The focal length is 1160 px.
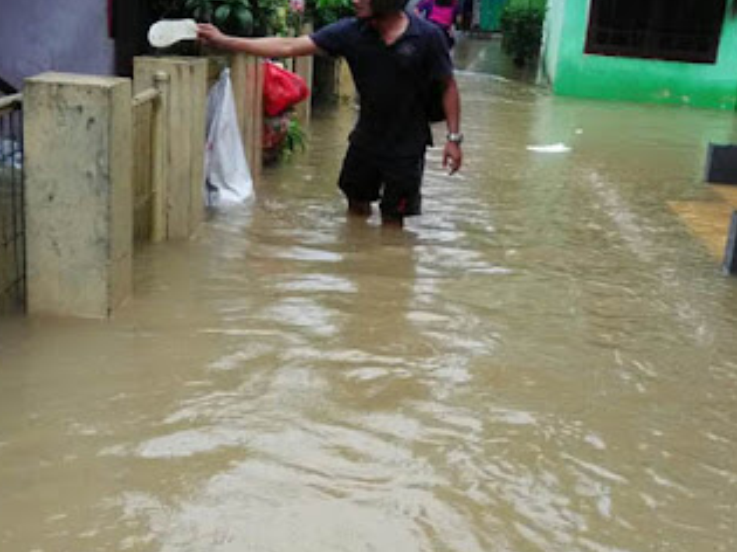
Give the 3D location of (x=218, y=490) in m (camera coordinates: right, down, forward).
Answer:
(-0.50, 0.72, 3.95)

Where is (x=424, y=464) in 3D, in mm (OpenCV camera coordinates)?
(205, 691, 4227)

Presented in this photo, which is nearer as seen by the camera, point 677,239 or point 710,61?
point 677,239

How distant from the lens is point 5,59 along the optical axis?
9.99 metres

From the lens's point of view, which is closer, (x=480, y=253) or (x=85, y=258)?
(x=85, y=258)

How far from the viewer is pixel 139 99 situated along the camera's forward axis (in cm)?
677

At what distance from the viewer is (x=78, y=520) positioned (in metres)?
3.70

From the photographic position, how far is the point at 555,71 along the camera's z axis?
20.0 meters

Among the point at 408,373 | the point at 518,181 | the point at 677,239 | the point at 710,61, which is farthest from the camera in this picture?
the point at 710,61

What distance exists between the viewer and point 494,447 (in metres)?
4.41

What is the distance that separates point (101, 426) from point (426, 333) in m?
1.89

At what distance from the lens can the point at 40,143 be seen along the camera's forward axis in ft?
17.7

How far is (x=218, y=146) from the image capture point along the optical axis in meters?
8.54

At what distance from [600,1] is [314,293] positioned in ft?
47.9

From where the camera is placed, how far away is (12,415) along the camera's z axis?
4480mm

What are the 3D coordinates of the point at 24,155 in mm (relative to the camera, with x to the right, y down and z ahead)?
(-1526, -531, 5425)

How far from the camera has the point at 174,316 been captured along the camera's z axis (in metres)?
5.80

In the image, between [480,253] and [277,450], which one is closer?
[277,450]

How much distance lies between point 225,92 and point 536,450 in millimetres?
4857

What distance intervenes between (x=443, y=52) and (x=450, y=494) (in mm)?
3752

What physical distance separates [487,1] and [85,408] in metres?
36.8

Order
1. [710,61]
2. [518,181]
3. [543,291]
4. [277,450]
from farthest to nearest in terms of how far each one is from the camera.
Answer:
[710,61]
[518,181]
[543,291]
[277,450]

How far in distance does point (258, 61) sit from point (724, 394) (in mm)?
5189
